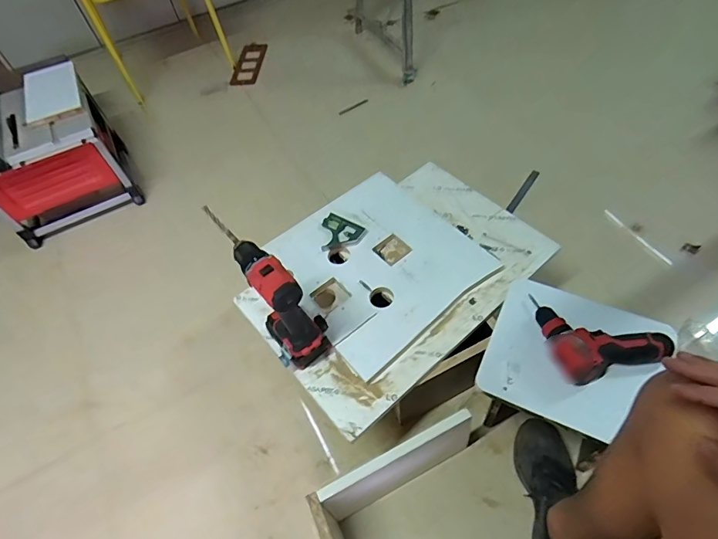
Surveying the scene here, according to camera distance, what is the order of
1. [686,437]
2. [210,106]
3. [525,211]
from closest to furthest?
[686,437] → [210,106] → [525,211]

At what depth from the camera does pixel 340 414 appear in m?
0.79

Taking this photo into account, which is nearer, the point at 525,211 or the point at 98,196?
the point at 98,196

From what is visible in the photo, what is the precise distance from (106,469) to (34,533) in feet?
0.51

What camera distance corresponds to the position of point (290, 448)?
3.164 ft

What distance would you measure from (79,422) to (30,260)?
60.1 centimetres

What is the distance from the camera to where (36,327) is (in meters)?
1.25

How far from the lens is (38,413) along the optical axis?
3.508 feet

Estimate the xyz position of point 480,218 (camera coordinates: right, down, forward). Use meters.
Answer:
(0.282, -0.116, 0.998)

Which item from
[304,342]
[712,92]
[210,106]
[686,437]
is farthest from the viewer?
[210,106]

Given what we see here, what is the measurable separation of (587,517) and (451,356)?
1.118 ft

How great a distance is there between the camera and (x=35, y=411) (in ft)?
3.52

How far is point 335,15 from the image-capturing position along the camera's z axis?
1.96 meters

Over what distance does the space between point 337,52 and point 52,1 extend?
1.19 m

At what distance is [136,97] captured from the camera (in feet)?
5.73

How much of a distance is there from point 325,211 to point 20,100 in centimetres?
97.3

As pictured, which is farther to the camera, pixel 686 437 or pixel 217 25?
pixel 217 25

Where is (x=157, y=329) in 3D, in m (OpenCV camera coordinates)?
(-0.541, 0.162, 1.214)

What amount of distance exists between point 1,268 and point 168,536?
98.9cm

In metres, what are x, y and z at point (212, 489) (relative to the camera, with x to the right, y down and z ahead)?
(-0.310, 0.469, 0.953)

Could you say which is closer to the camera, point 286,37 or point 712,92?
point 712,92

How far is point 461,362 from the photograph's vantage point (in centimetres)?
85.0

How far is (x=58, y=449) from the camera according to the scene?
1.02m
